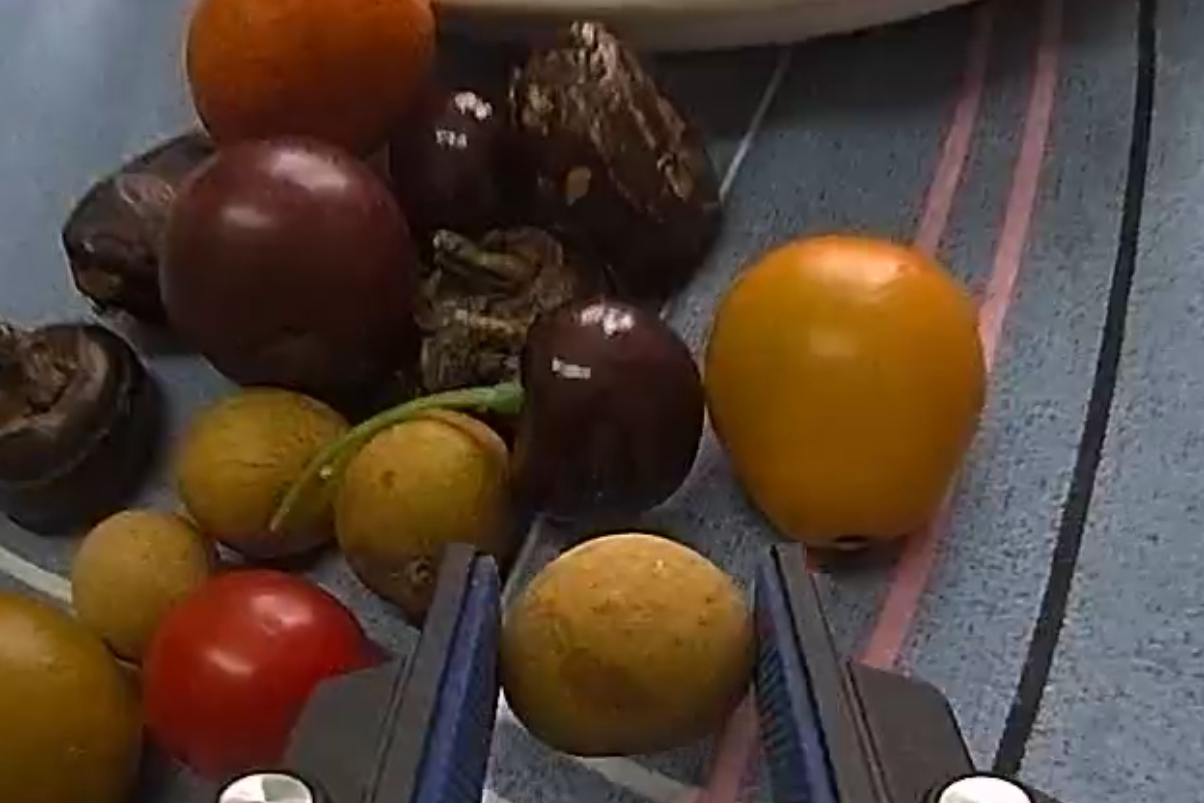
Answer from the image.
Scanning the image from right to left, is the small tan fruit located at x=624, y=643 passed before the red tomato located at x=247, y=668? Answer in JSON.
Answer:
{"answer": "yes"}
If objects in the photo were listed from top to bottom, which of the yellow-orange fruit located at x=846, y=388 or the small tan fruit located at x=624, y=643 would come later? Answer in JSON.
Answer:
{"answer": "the small tan fruit"}
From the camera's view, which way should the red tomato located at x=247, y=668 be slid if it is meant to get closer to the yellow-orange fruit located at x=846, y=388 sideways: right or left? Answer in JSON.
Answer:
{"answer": "right"}
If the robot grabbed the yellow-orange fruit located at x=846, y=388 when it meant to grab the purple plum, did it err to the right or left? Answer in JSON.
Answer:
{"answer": "right"}
